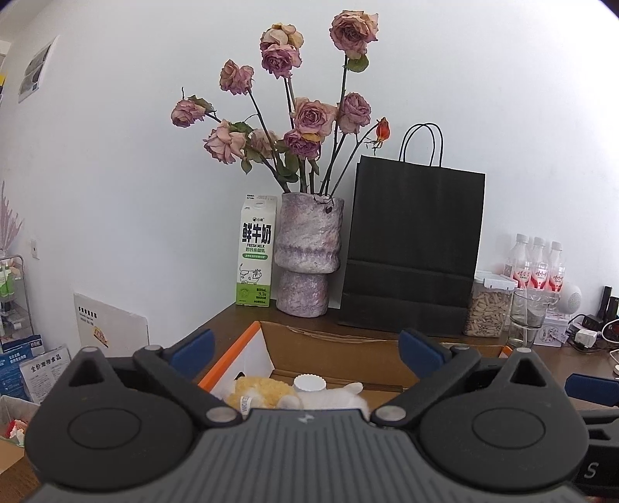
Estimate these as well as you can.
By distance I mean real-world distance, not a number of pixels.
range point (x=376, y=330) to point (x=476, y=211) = 0.303 metres
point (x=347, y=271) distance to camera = 0.544 metres
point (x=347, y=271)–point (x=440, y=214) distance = 0.209 metres
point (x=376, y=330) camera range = 0.546 metres
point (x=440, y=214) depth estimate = 0.503 metres
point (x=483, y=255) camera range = 0.593 metres
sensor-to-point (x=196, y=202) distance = 0.706 metres
